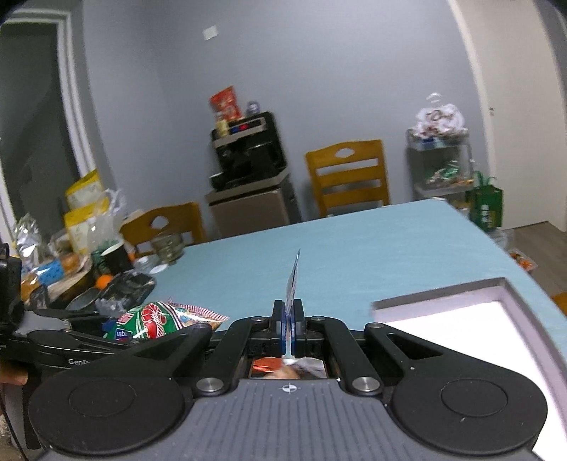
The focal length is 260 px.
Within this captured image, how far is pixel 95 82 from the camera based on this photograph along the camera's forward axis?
0.94m

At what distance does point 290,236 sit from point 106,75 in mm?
1445

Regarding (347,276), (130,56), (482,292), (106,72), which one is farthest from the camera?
(130,56)

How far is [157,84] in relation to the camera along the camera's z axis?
4.844 feet

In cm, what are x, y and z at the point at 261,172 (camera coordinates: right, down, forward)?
(-16.1, -40.4, 146.6)

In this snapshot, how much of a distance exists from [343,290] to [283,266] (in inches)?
6.84

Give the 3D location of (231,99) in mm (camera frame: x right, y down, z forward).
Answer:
(-362, -901, 1446)

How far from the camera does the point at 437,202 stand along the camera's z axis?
25.71 inches

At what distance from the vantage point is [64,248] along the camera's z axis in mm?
790

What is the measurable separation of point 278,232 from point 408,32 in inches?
57.84

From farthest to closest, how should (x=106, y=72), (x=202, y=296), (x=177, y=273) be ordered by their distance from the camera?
(x=106, y=72) → (x=177, y=273) → (x=202, y=296)

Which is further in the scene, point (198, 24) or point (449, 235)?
point (198, 24)

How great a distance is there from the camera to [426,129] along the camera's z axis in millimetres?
1164

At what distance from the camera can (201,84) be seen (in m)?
1.45

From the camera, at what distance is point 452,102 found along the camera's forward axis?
1.22 meters

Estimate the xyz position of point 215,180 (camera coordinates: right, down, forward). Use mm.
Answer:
(-420, -357, 1417)

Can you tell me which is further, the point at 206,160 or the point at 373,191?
the point at 206,160

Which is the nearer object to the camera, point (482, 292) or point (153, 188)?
point (482, 292)

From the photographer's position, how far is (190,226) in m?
0.89

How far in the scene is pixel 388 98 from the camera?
130.5 cm

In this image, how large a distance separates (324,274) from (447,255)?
23.6cm

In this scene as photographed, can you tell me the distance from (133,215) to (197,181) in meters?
0.69

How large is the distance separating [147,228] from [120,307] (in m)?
0.53
